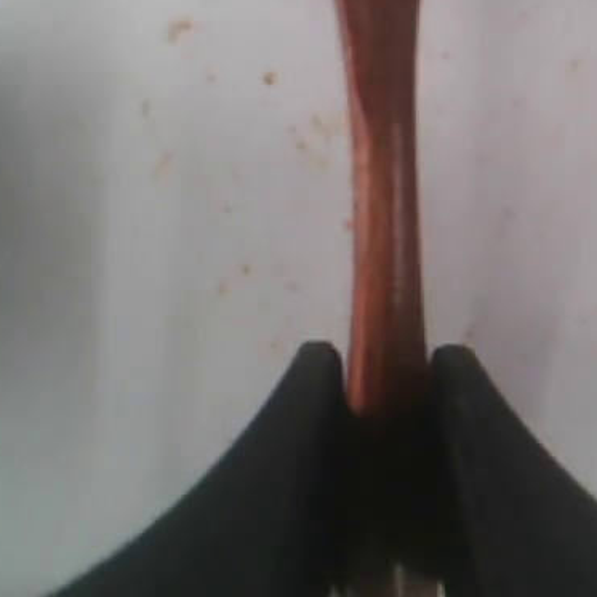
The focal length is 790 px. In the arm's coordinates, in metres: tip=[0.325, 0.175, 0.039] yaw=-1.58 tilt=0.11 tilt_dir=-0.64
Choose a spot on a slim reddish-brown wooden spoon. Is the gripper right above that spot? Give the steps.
Slim reddish-brown wooden spoon: pixel (383, 200)
Going straight down, the gripper lands at: (380, 437)
Error right in the picture ≈ -0.001 m
Error up in the picture ≈ 0.039 m
Picture right, in the arm's axes = (cos(yaw), sin(yaw)) = (cos(-1.58), sin(-1.58)) = (-0.009, -1.000)
Picture up, in the arm's axes = (-sin(yaw), cos(yaw)) = (1.000, -0.009)
Move = error right × picture right + error up × picture up = -0.001 × (-0.009, -1.000) + 0.039 × (1.000, -0.009) = (0.039, 0.001) m
New position = tip + move = (0.325, 0.175) + (0.039, 0.001) = (0.364, 0.176) m
Length of the move = √(0.039² + 0.001²) = 0.039 m
Lined up (within 0.02 m)? 0.039 ≥ 0.02, so no
